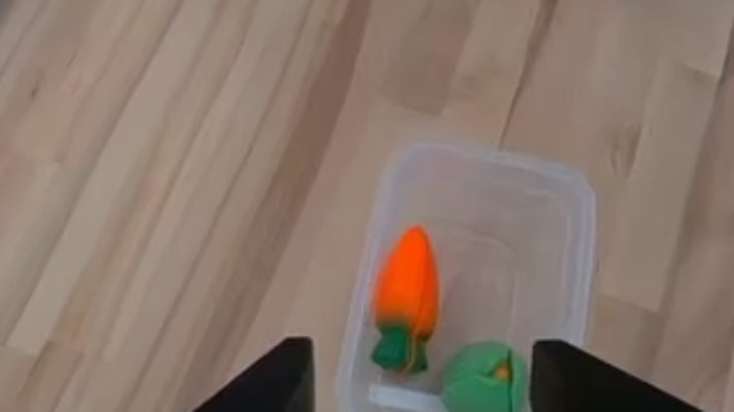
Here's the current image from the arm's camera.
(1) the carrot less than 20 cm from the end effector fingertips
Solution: No
